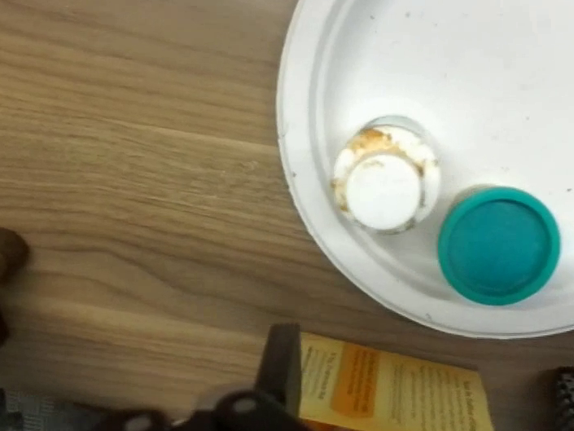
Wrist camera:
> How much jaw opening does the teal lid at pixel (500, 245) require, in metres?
Best guess: 0.051 m.
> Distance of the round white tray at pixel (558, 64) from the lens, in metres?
Somewhere near 0.277 m.
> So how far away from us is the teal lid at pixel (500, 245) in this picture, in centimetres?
Depth: 25.7 cm.
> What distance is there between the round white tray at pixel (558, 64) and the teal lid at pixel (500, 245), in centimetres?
Best guess: 9.2 cm.
